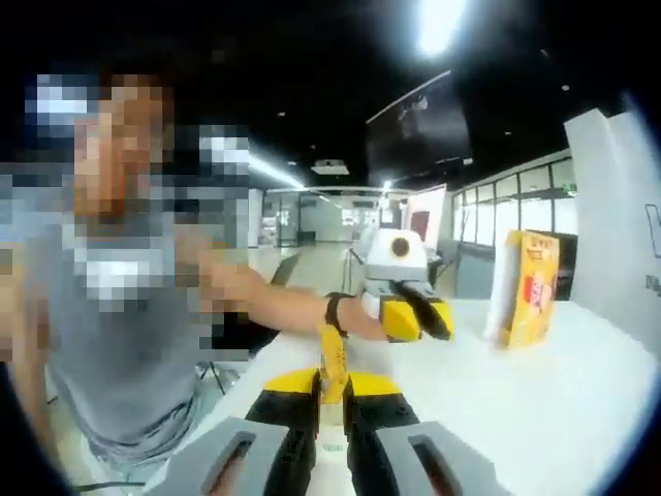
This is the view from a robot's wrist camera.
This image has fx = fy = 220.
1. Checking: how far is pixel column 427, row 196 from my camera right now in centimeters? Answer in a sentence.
That's 73.0 centimetres.
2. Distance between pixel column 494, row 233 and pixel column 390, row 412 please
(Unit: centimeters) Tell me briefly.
Roughly 481.8 centimetres.
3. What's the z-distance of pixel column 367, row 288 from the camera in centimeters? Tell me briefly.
Around 23.5 centimetres.
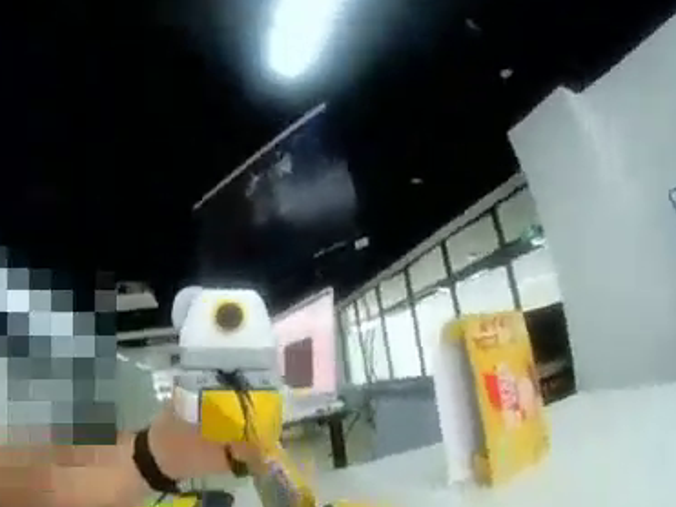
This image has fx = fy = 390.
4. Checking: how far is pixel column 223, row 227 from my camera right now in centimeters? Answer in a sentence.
That's 105.1 centimetres.
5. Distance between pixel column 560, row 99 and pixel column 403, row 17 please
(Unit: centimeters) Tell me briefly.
Roughly 136.7 centimetres.
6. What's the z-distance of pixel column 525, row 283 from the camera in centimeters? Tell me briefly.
Around 375.0 centimetres.
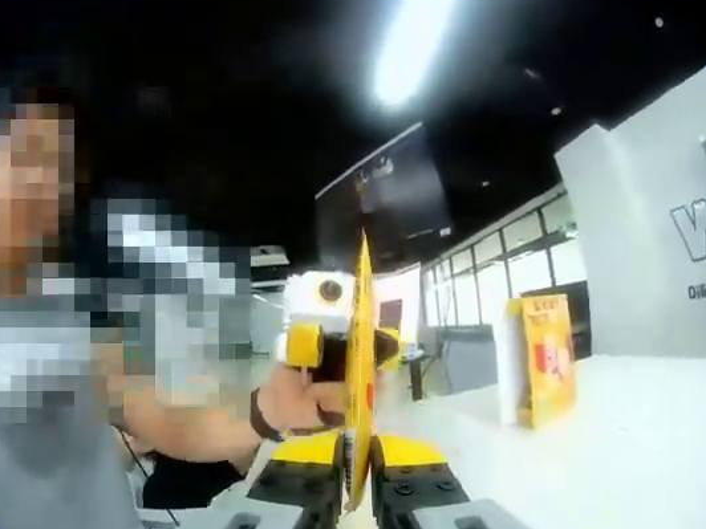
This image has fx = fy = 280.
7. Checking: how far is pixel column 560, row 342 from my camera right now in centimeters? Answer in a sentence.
That's 42.5 centimetres.
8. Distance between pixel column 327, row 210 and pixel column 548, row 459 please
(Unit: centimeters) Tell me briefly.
Roughly 103.7 centimetres.
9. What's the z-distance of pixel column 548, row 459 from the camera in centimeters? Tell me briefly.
Around 25.1 centimetres.
